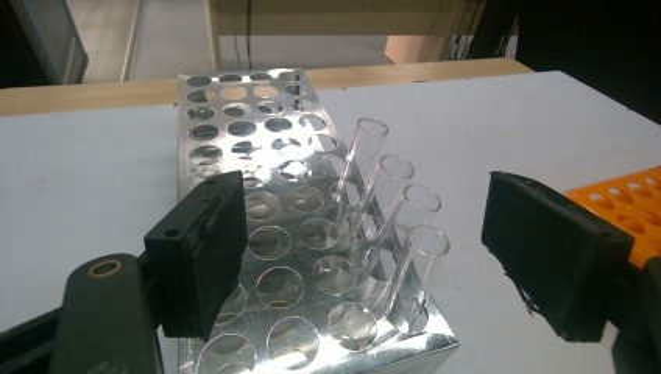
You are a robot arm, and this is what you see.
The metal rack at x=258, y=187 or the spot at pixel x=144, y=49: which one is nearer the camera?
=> metal rack at x=258, y=187
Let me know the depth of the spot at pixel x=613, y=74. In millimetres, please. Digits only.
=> 1010
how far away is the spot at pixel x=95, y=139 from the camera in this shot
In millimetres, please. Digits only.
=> 310
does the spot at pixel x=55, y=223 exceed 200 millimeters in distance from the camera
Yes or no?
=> yes
